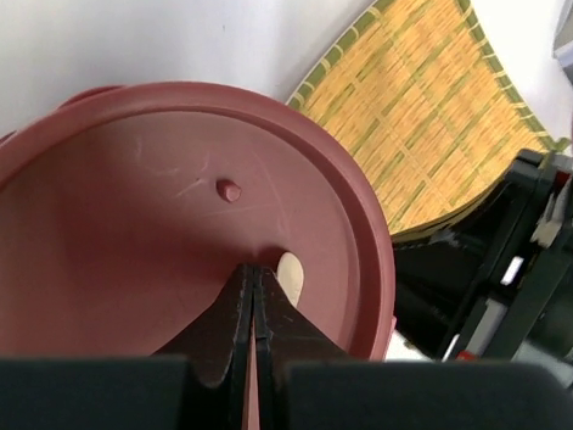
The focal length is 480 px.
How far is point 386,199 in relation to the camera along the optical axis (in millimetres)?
364

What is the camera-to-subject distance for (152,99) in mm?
115

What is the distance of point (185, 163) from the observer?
0.433 ft

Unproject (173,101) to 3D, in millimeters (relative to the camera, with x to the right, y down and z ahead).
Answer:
(-28, -28, 117)

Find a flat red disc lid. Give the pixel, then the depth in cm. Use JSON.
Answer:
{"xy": [116, 263], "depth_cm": 13.3}

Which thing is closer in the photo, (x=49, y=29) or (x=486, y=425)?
(x=486, y=425)

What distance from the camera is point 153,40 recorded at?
0.882 ft

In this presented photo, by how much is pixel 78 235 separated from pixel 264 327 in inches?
2.51

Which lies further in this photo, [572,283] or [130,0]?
[130,0]

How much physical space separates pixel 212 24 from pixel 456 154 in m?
0.218

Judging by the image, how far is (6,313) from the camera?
12.2 cm

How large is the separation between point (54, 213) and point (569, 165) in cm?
21.0

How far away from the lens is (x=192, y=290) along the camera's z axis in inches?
5.67

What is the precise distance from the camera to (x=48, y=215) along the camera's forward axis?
0.399ft

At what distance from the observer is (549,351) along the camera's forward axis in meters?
0.200

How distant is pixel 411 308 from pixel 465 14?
23.4cm

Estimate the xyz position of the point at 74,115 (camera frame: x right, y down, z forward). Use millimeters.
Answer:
(-50, -24, 109)

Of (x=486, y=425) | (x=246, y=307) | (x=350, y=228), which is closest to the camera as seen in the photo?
(x=486, y=425)
